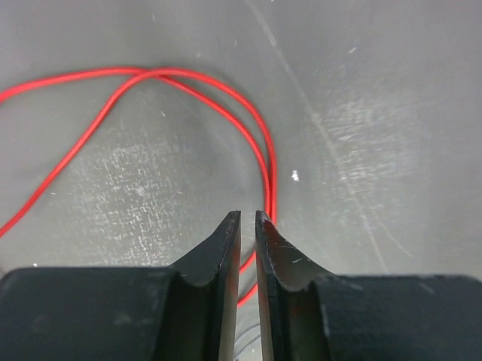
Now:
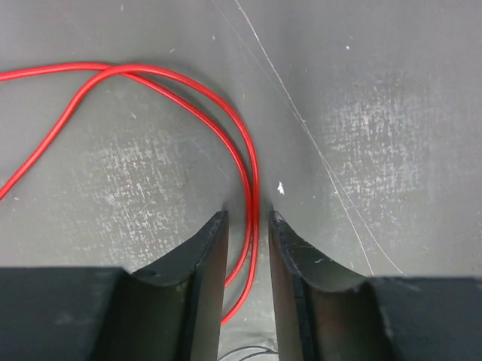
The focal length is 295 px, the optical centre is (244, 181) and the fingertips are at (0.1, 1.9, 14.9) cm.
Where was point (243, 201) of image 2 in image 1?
[261, 188]
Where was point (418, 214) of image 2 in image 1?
[416, 196]
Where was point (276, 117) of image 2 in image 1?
[290, 112]
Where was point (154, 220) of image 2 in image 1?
[181, 209]
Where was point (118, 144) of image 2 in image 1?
[149, 140]
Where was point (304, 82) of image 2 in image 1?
[315, 80]
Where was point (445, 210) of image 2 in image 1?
[439, 191]
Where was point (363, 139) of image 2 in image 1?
[367, 130]
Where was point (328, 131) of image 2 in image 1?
[337, 124]
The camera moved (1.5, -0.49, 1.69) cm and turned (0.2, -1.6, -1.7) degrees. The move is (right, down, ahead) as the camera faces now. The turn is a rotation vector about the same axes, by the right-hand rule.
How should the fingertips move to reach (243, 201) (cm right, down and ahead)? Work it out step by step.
Same point in image 1: (261, 188)
Lens distortion: small
With the camera's turn undone = (261, 188) rotated by (-0.2, 1.6, 1.7) degrees = (269, 190)
Shift in x = 269 − 243 = 26 px
Pixels from centre = 269 − 244 = 25 px
Depth = (focal length × move right − pixels from centre × move ahead) ÷ shift = (295 × 1.5 − 25 × 1.69) ÷ 26 = (442.5 − 42.25) ÷ 26 = 400.25 ÷ 26 = 15.4 cm
Right of the camera = (x − centre x) × depth ÷ focal length = (243 − 244) × 15.4 ÷ 295 = -0.1 cm
Down from the camera = (y − centre y) × depth ÷ focal length = (201 − 181) × 15.4 ÷ 295 = 1.0 cm
Offset = (right, down, depth) − fingertips = (-0.1, 1.0, 15.4) − (0.1, 1.9, 14.9) = (-0.2, -0.9, 0.5) cm
Would closing now pinch that exact spot? maybe
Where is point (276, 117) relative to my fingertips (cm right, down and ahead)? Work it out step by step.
Same point in image 1: (290, 112)
Lens distortion: small
With the camera's turn undone = (290, 112) rotated by (-0.2, 1.6, 1.7) degrees = (300, 114)
Shift in x = 300 − 276 = 24 px
Pixels from centre = 300 − 244 = 56 px
Depth = (focal length × move right − pixels from centre × move ahead) ÷ shift = (295 × 1.5 − 56 × 1.69) ÷ 24 = (442.5 − 94.64) ÷ 24 = 347.86 ÷ 24 = 14.5 cm
Right of the camera = (x − centre x) × depth ÷ focal length = (276 − 244) × 14.5 ÷ 295 = 1.6 cm
Down from the camera = (y − centre y) × depth ÷ focal length = (117 − 181) × 14.5 ÷ 295 = -3.1 cm
Offset = (right, down, depth) − fingertips = (1.6, -3.1, 14.5) − (0.1, 1.9, 14.9) = (1.5, -5.0, -0.4) cm
Would closing now pinch that exact spot? no
